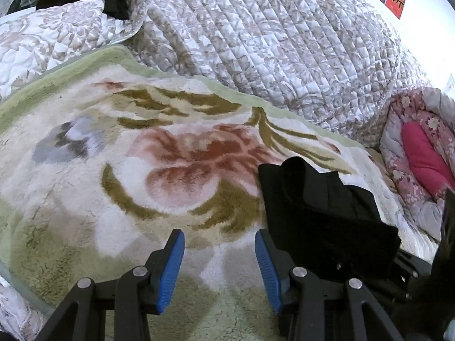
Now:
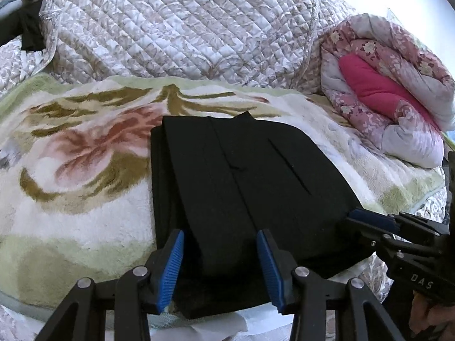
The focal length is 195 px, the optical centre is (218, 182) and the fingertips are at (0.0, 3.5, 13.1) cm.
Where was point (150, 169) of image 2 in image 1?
[264, 214]
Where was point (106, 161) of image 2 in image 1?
[212, 187]
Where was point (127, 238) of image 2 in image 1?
[247, 283]
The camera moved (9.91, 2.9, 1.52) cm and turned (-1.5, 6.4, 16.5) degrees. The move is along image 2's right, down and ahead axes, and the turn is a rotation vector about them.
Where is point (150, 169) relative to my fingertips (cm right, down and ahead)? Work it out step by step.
Same point in image 1: (264, 214)
Lens distortion: small
Without the rotation = (264, 214) rotated by (1.5, -6.4, -16.5) degrees = (248, 197)
Disparity in x = 248 − 150 = 98 px
Pixels from centre = 248 − 218 = 30 px
Depth = (focal length × move right − pixels from centre × move ahead) / disparity = (195 × 9.91 − 30 × 1.52) / 98 = (1932.45 − 45.6) / 98 = 1886.85 / 98 = 19.3 cm
Right of the camera ≈ -6.9 cm
Down from the camera ≈ -1.3 cm
From the fingertips = (right, down, depth) − fingertips = (-6.9, -1.3, 19.3) − (0.0, 3.5, 13.1) = (-6.9, -4.8, 6.2) cm
Between the fingers? no
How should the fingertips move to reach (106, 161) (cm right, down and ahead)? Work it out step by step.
Same point in image 1: (212, 187)
Lens distortion: too large to triangulate
Depth ≈ 19.3 cm
Right of the camera ≈ -12.5 cm
Down from the camera ≈ -2.4 cm
From the fingertips = (right, down, depth) − fingertips = (-12.5, -2.4, 19.3) − (0.0, 3.5, 13.1) = (-12.5, -5.9, 6.2) cm
Between the fingers? no
